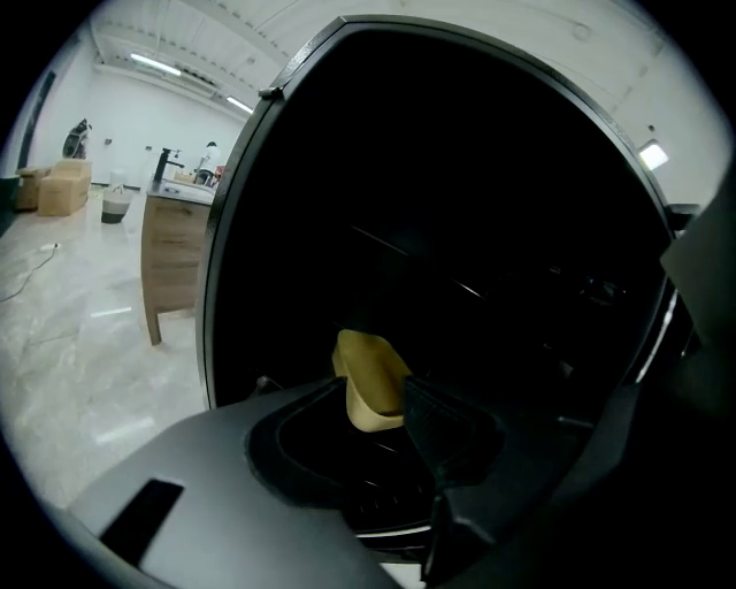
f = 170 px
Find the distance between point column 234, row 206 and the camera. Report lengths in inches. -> Point column 234, row 206 sits about 3.4 in away.
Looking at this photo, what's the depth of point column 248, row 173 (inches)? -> Looks like 3.2 in.
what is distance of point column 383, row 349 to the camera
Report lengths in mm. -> Depth: 316 mm.
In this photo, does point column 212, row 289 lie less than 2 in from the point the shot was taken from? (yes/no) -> no
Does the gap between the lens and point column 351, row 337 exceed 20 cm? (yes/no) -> yes
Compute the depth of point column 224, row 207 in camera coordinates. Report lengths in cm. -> It's roughly 8.9 cm from the lens.
